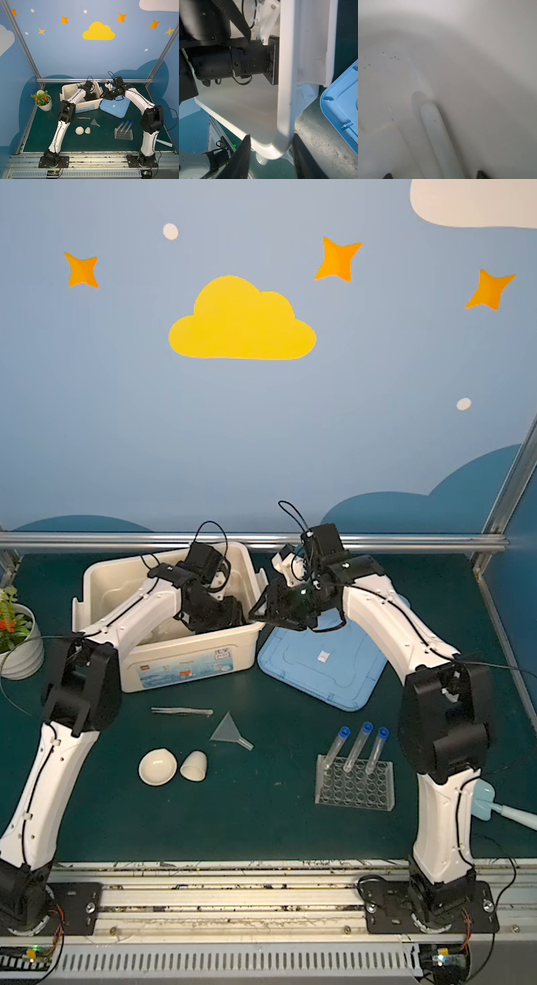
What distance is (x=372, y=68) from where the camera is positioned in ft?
0.267

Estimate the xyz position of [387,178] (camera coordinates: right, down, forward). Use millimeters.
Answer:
(-38, 52, 79)

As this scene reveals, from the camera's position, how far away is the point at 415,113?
95 millimetres

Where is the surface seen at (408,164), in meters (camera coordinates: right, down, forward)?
(-0.028, 0.051, 0.093)

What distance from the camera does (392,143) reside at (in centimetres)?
8.8

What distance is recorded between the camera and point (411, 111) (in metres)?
0.094

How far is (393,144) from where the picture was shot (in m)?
0.089

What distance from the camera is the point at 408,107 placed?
0.305 ft

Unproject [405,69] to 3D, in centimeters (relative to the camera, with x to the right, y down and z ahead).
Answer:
(-2.9, -1.2, 9.1)

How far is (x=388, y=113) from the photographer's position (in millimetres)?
87

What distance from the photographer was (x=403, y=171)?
9.2cm

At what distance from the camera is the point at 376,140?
0.084 m
